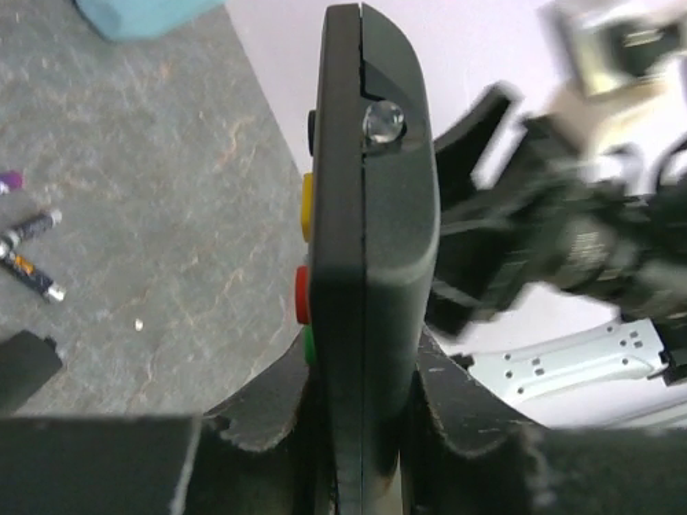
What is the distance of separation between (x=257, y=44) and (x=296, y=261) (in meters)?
0.368

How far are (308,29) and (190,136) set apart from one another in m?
0.357

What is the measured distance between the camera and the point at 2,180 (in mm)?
298

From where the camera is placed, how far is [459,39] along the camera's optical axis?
0.759 meters

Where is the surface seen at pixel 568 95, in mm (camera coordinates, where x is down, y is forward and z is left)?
(-76, 245, -105)

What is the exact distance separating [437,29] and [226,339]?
1.823 feet

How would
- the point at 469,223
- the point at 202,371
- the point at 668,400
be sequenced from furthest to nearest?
the point at 668,400 → the point at 202,371 → the point at 469,223

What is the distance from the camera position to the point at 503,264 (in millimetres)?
234

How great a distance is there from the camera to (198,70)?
61.7 cm

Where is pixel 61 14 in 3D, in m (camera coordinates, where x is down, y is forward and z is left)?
(-0.187, 0.422, 0.216)

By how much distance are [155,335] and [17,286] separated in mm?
101

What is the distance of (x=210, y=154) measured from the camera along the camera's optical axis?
1.845 ft

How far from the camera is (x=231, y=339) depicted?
45.7 cm

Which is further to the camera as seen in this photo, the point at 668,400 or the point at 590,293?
the point at 668,400

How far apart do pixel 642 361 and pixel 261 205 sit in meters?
0.433

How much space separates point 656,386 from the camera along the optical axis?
81.0 cm

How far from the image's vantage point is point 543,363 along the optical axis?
50.9 centimetres

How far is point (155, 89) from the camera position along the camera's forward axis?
1.671ft

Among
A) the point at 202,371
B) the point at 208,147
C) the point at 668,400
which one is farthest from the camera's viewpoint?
the point at 668,400

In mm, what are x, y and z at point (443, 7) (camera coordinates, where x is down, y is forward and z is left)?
(-358, 757, -143)

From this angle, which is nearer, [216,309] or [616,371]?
[216,309]

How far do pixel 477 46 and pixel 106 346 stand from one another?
0.647 metres

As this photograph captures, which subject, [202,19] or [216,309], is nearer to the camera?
[216,309]
